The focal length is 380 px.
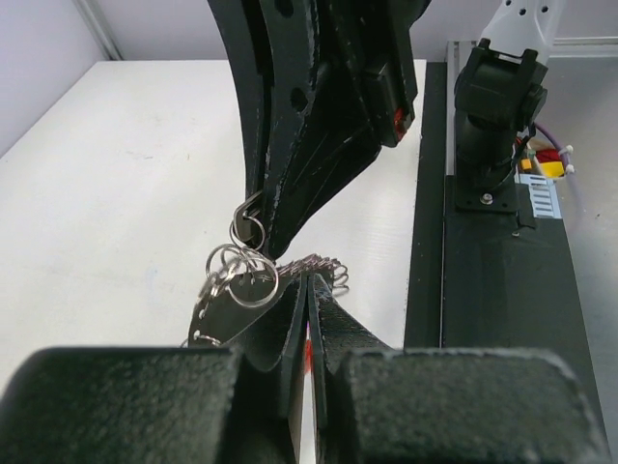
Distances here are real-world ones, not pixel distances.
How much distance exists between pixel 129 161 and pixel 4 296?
250 mm

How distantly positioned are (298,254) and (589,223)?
33.3cm

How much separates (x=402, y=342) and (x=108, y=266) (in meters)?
0.36

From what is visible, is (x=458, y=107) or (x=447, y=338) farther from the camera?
(x=458, y=107)

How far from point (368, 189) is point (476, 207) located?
0.438ft

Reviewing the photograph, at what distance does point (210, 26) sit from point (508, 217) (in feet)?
2.18

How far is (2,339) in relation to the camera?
0.43 metres

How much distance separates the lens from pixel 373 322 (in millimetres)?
391

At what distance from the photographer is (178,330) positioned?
1.341 feet

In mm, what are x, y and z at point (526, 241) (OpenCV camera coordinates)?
(240, 4, 419)

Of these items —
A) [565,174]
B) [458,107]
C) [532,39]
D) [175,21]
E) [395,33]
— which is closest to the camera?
[395,33]

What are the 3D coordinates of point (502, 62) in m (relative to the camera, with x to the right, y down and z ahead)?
(0.195, -0.179, 0.383)

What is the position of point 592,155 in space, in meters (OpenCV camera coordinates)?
(0.364, -0.107, 0.485)

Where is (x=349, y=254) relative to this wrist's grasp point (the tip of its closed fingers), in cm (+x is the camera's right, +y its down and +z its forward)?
(4.6, 0.2, 29.3)

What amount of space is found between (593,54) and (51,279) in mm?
867

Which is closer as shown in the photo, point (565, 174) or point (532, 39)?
point (532, 39)

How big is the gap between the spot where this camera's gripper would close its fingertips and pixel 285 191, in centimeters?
4.4

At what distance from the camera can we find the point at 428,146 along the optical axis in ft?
1.75

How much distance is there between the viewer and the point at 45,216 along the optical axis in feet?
1.77

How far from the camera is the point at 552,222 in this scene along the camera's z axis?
428 mm

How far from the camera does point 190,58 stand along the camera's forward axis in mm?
818

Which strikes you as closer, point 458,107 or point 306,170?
point 306,170

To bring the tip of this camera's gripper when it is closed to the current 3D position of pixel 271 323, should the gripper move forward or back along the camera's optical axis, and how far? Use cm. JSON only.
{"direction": "back", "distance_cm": 5.5}

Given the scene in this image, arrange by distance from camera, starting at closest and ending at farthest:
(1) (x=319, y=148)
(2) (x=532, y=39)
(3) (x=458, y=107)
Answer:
1. (1) (x=319, y=148)
2. (2) (x=532, y=39)
3. (3) (x=458, y=107)

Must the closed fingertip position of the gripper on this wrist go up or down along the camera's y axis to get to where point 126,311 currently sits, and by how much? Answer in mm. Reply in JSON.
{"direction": "down", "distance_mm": 67}

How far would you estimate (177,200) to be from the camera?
52.8 centimetres

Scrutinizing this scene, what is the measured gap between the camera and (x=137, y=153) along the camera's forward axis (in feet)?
1.98
